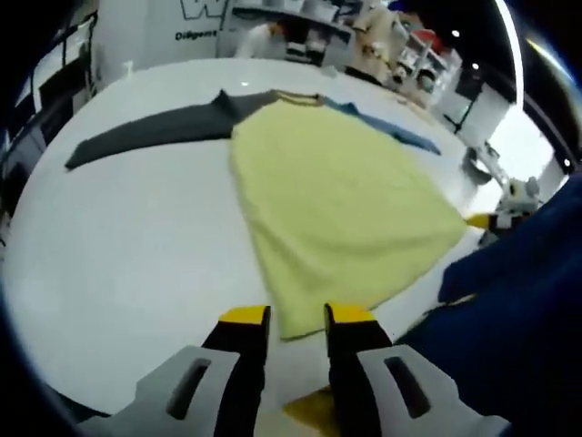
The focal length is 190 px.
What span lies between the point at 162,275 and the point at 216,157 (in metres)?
0.147

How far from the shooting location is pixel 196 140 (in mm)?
222

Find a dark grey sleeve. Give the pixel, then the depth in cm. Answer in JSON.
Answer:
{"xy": [150, 132], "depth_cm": 21.4}

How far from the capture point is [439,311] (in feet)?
0.474

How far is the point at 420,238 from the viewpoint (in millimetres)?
211

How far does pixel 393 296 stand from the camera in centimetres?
15.7

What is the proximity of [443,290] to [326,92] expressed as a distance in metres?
0.601

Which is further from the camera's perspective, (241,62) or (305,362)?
(241,62)

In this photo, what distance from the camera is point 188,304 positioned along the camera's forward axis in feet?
0.375

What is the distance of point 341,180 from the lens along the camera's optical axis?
0.233 metres

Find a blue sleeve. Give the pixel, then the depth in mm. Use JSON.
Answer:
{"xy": [391, 129], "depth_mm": 437}

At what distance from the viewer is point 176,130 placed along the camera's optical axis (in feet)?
0.742

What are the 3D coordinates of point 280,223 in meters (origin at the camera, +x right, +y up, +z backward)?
(-0.013, -0.004, -0.174)

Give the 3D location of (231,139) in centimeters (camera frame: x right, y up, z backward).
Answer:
(-8.6, 10.6, -23.5)

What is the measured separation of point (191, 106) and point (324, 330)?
39.7 centimetres

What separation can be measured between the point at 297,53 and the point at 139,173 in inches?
99.42

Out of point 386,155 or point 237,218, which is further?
point 386,155

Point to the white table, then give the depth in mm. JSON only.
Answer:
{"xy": [136, 264], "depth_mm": 116}

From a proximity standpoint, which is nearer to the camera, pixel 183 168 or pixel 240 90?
pixel 183 168

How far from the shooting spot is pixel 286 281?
0.145m
